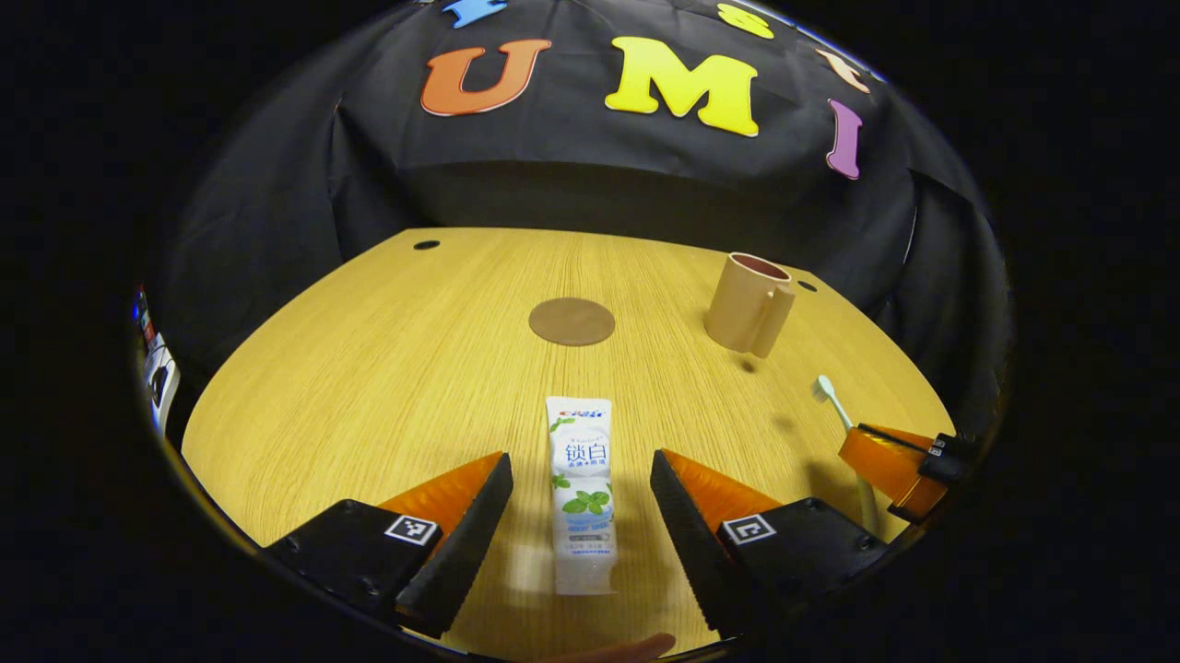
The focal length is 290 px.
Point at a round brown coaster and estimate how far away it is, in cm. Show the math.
Position in the image: (572, 321)
Endpoints: (528, 321), (615, 321)
Span in pixels = 615 − 528 = 87 px
True span ≈ 9.3 cm
Distance from the camera = focal length × true span ÷ span in pixels = 290 × 9.3 ÷ 87 = 31.0 cm
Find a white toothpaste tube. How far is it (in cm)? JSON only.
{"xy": [582, 493], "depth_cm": 14.7}
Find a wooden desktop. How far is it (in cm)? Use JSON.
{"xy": [387, 368], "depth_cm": 22.1}
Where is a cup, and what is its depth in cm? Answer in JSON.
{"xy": [749, 304], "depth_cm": 25.4}
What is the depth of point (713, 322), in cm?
30.4
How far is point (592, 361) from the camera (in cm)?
26.3
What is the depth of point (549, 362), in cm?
25.6
